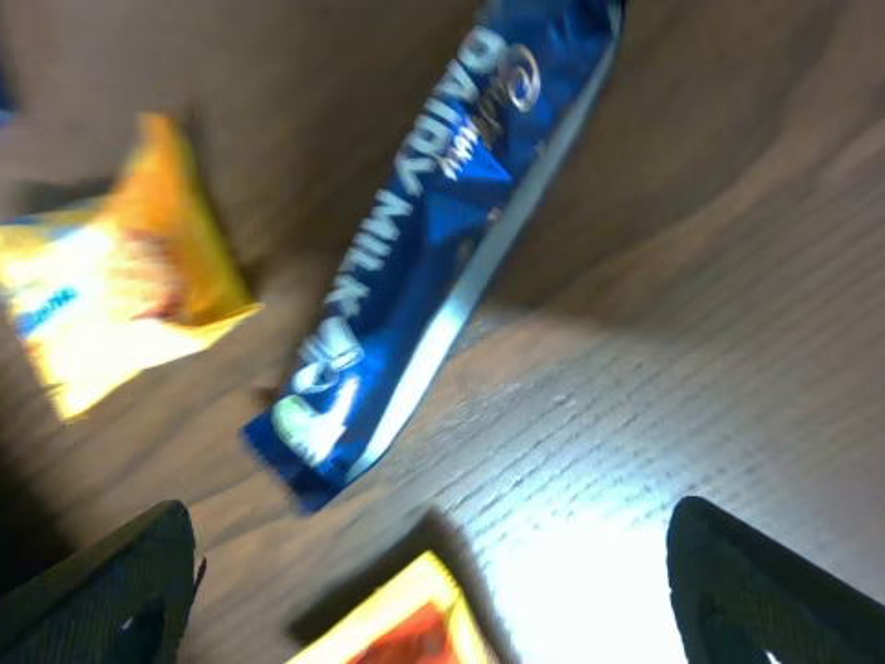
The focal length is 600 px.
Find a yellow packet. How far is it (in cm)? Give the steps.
Position in the image: (122, 294)
Edges: (12, 319), (208, 213)
Size in the image = √((208 - 12)² + (319 - 213)²) = 223 px
True size ≈ 6.0 cm
Distance = focal length × true size / size in the image = 600 × 6.0 / 223 = 16.1 cm
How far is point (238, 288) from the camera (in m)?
0.17
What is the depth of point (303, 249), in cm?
17.1
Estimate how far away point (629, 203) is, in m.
0.15
